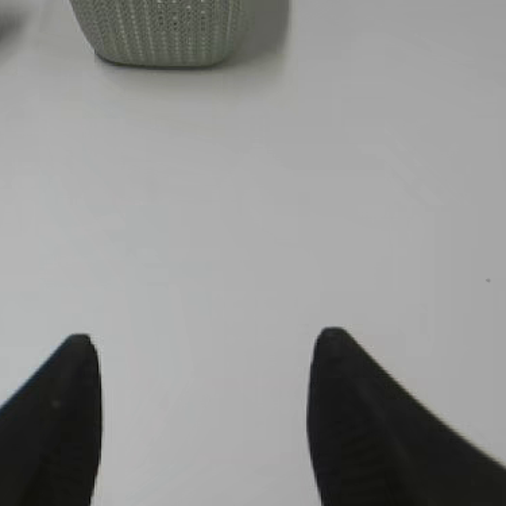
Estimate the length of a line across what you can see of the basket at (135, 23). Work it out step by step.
Actual size ≈ 13.4 cm
Opposite edges: (72, 6), (251, 6)
Apparent size = 251 − 72 = 179 px
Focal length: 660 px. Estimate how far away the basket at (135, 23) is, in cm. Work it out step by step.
Distance from the camera = focal length × actual size / apparent size = 660 × 13.4 / 179 = 49.4 cm
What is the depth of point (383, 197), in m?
0.438
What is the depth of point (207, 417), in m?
0.348
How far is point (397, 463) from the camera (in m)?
0.078
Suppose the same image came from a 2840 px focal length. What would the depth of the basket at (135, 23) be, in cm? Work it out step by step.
Distance from the camera = focal length × actual size / apparent size = 2840 × 13.4 / 179 = 212.6 cm
